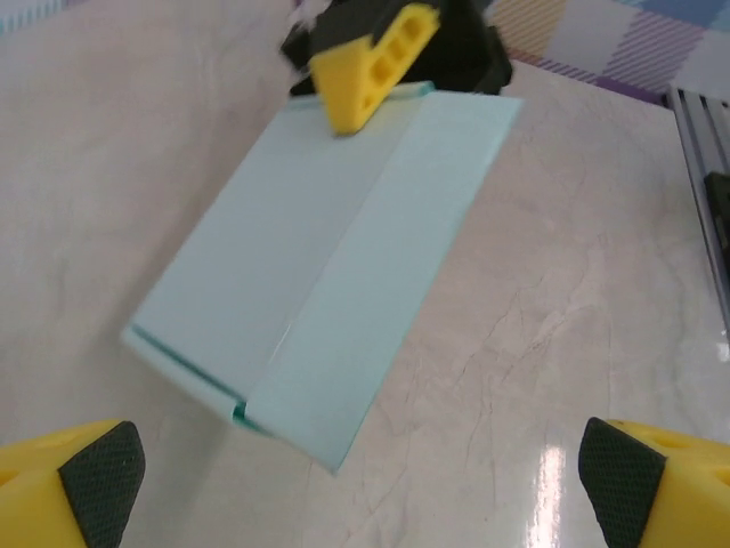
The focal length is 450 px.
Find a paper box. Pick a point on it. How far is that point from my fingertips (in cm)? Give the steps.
Where the fingertips would meet: at (362, 445), depth: about 9.3 cm
Paper box: at (321, 263), depth: about 16.8 cm
Ahead = object depth - fingertip depth = 16.8 - 9.3 = 7.5 cm
Right of the fingertips: about -1.5 cm
Down from the fingertips: about -4.0 cm
Straight-line distance = sqrt(ahead^2 + right^2 + down^2) = sqrt(7.5^2 + (-1.5)^2 + (-4.0)^2) = 8.6 cm
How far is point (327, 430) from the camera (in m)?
0.134
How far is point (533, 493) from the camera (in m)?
0.242
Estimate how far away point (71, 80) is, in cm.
42.0
